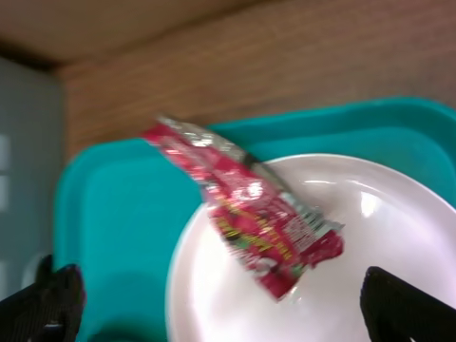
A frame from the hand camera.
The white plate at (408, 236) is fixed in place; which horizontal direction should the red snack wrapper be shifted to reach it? right
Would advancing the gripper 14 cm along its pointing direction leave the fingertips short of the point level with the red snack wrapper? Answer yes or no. No
